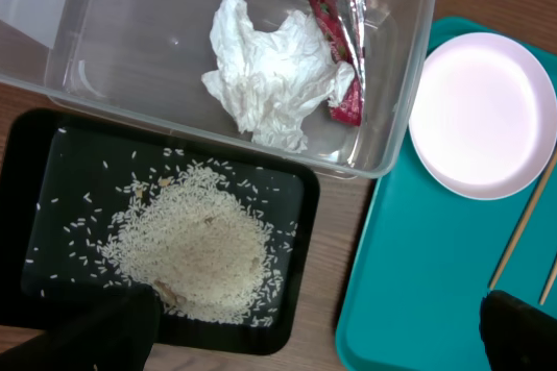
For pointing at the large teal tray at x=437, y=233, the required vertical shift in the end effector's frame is down.
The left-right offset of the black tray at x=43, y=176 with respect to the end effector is 10.4 in to the left.
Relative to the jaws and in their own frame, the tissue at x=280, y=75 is 1.6 in to the left, 0.9 in up and 10.7 in forward.
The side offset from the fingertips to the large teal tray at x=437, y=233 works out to 5.3 in to the right.
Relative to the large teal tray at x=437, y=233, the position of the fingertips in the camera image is lower.
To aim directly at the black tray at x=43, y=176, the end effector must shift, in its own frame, down.
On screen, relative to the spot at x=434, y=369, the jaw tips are higher.
